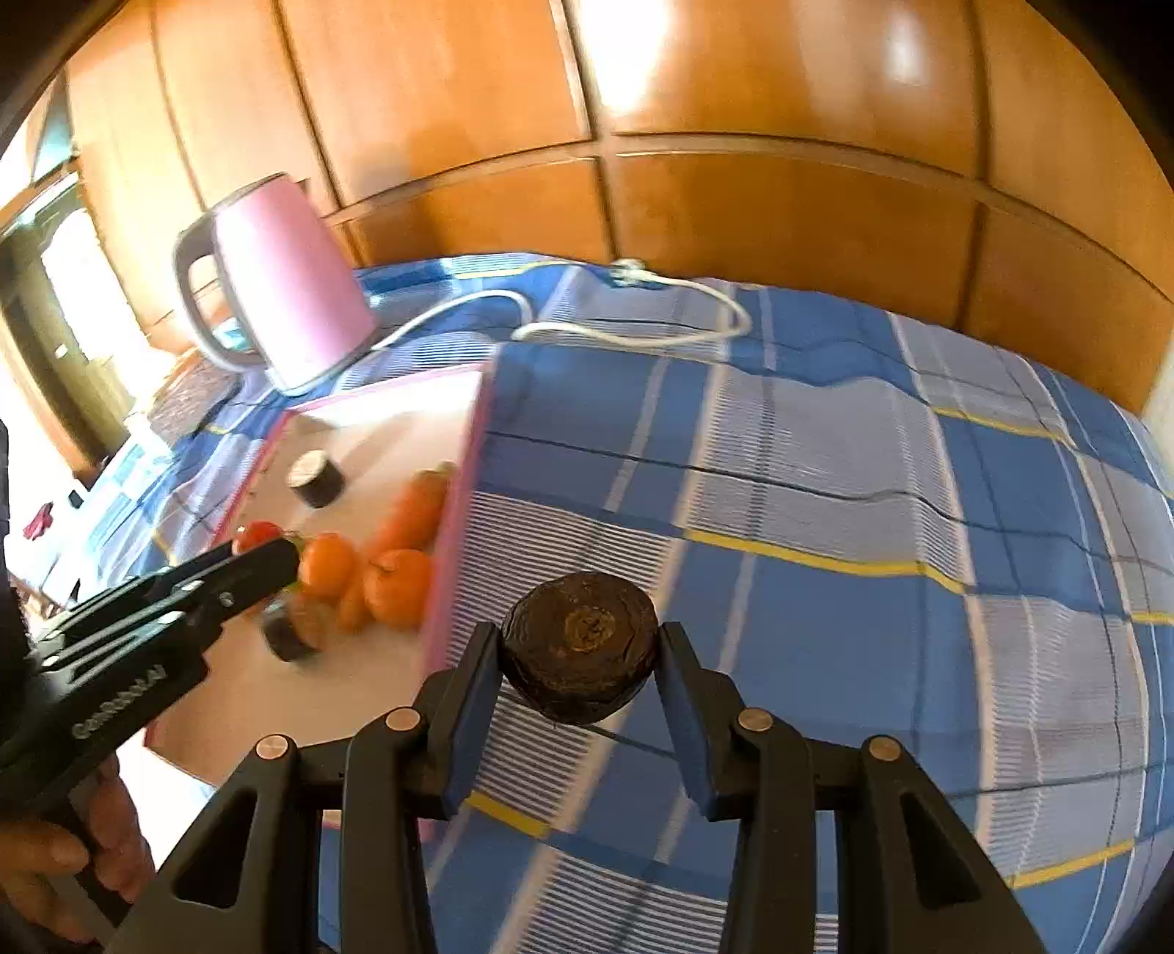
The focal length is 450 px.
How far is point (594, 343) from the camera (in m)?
0.326
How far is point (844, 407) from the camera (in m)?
0.256
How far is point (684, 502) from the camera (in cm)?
23.8
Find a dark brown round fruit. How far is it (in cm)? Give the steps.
Location: (580, 637)
Endpoints: (526, 698), (637, 587)
Size in the image = √((637 − 526)² + (698 − 587)²) = 157 px
True size ≈ 4.1 cm
Distance = focal length × true size / size in the image = 450 × 4.1 / 157 = 11.8 cm
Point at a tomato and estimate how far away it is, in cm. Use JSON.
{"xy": [258, 531], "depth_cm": 14.7}
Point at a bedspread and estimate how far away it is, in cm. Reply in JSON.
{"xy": [882, 518], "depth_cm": 20.0}
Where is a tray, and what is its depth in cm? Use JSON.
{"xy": [381, 432], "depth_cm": 31.9}
